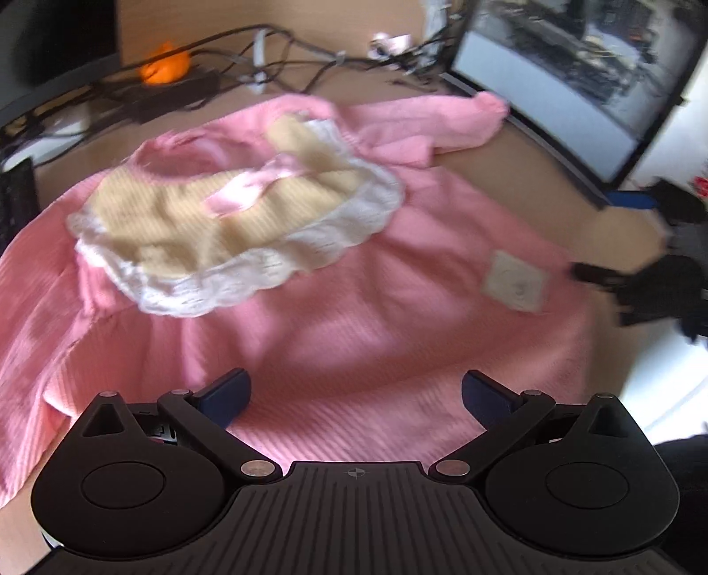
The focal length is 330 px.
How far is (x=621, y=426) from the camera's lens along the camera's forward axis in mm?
63

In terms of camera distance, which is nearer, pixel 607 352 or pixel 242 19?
pixel 607 352

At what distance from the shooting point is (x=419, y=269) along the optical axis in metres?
0.20

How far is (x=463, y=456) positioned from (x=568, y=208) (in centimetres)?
41.1

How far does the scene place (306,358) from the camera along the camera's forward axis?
6.13 inches

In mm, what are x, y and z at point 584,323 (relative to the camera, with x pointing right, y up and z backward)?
(176, -25, -208)

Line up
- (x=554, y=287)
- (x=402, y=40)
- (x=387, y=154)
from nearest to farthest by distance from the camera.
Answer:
(x=554, y=287), (x=387, y=154), (x=402, y=40)

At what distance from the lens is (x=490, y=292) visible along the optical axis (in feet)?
0.69

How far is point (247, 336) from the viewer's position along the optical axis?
15.5cm

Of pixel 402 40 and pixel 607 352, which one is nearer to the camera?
pixel 607 352

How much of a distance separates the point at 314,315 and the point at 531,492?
0.14 metres

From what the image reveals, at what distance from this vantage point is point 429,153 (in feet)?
0.97

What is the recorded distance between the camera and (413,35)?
450 mm

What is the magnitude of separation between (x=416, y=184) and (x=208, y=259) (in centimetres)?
16.8

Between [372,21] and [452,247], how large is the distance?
1.433 ft

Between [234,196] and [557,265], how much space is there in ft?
0.81

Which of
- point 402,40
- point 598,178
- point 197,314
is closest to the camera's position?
point 197,314

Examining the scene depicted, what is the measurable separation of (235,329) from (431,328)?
10.5cm

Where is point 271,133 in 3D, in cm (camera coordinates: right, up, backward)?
(-6.8, 13.1, -24.6)

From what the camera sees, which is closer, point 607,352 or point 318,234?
point 318,234

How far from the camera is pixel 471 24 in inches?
15.18

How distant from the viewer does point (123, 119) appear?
272 millimetres

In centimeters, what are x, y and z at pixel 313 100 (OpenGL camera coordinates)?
(-3.7, 17.2, -26.2)
